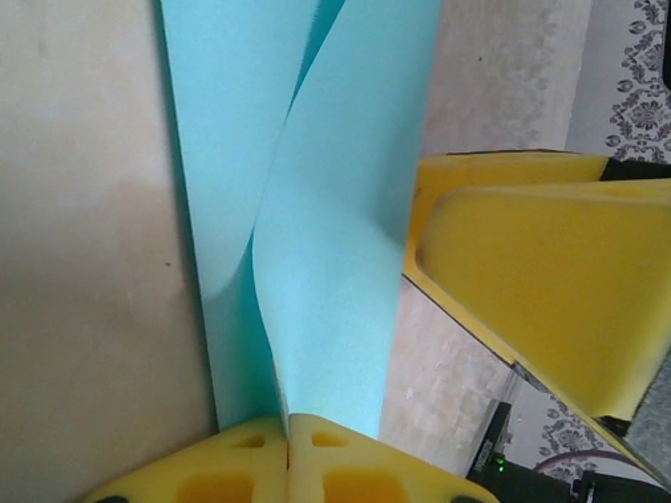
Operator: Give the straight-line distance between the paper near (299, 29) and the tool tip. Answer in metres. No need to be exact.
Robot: 0.07 metres
